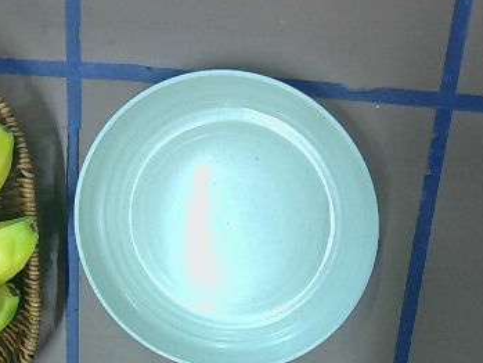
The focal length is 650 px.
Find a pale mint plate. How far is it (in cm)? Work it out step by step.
Pixel: (227, 220)
Opposite edges: (75, 221), (377, 221)
Span in the image = 377 - 75 = 302 px
Physical span: about 19.5 cm
Distance from the camera = focal length * physical span / span in the image = 650 * 19.5 / 302 = 42.0 cm
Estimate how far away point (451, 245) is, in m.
0.423
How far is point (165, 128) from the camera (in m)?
0.411
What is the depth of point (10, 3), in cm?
41.4
